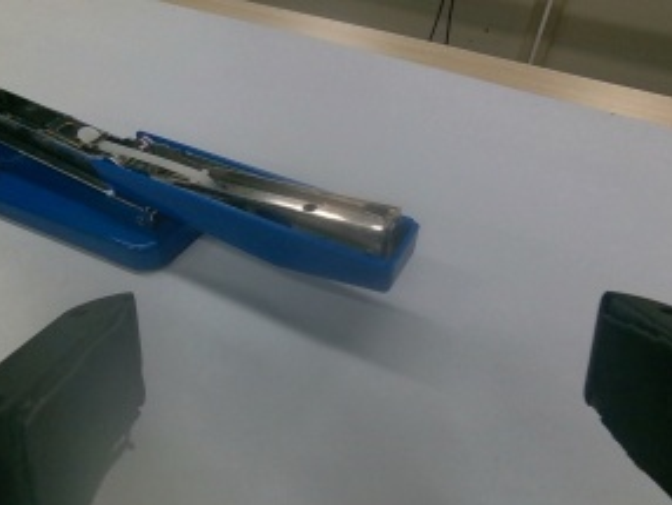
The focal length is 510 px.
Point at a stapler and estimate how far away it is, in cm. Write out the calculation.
Pixel: (123, 196)
Opposite edges: (131, 269), (174, 142)
Apparent size = √((174 − 131)² + (269 − 142)²) = 134 px
Physical size ≈ 4.9 cm
Depth = focal length × physical size / apparent size = 510 × 4.9 / 134 = 18.6 cm
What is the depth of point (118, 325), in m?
0.08
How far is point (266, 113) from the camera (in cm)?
27.1
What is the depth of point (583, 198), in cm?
22.7
